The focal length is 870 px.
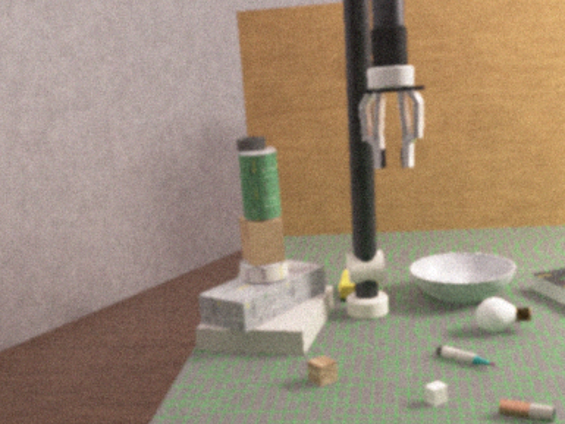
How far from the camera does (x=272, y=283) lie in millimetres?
1519

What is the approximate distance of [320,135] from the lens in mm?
2143

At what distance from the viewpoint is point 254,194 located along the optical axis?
4.877ft

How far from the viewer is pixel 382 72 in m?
1.16

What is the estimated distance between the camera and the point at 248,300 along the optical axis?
144.2cm

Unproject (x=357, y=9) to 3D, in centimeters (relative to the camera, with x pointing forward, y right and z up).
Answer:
(142.1, 12.0, 32.5)

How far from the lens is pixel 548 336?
1443mm

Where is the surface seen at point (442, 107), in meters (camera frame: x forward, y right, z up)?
(2.090, 0.379, 0.246)

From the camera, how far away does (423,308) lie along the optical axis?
1617mm

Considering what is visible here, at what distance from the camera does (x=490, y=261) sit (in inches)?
67.58

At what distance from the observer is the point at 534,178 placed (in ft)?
6.89
